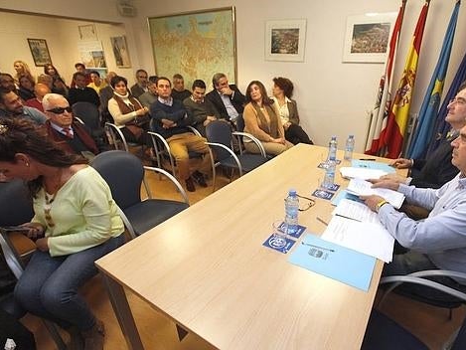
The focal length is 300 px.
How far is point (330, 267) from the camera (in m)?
1.098
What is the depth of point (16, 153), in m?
1.209
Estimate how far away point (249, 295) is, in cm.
100.6
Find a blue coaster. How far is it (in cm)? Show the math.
Position in the image: (279, 244)
Endpoints: (264, 242), (292, 246)
Size in pixels = sqrt((292 - 264)^2 + (246 - 242)^2) = 28 px
True size: about 11.3 cm
Depth = focal length * true size / size in pixels = 300 * 11.3 / 28 = 121.1 cm
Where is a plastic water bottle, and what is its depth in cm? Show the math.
Position in the image: (291, 210)
Endpoints: (291, 232), (292, 189)
Size in pixels = sqrt((292 - 291)^2 + (232 - 189)^2) = 43 px
True size: about 18.9 cm
Depth = focal length * true size / size in pixels = 300 * 18.9 / 43 = 131.9 cm
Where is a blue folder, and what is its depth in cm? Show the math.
Position in the image: (334, 262)
Endpoints: (295, 249), (372, 274)
Size in pixels = sqrt((372 - 295)^2 + (274 - 249)^2) = 81 px
True size: about 30.1 cm
Depth = focal length * true size / size in pixels = 300 * 30.1 / 81 = 111.5 cm
